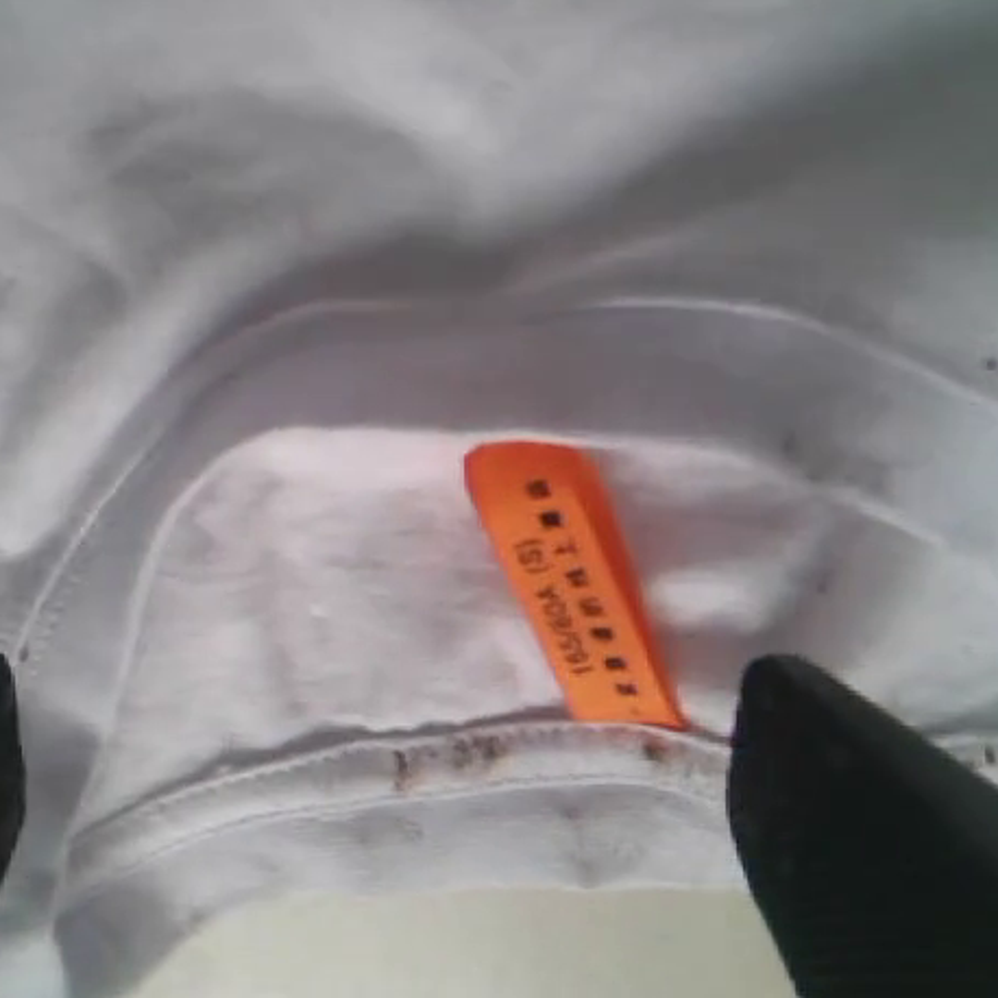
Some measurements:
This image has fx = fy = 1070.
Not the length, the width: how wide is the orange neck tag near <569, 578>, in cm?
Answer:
1.6 cm
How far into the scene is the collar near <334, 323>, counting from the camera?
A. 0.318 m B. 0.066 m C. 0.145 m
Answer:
C
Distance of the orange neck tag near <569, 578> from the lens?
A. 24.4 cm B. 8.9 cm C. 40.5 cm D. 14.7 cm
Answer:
D
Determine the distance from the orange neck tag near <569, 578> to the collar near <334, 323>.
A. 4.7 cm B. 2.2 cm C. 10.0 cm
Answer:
A
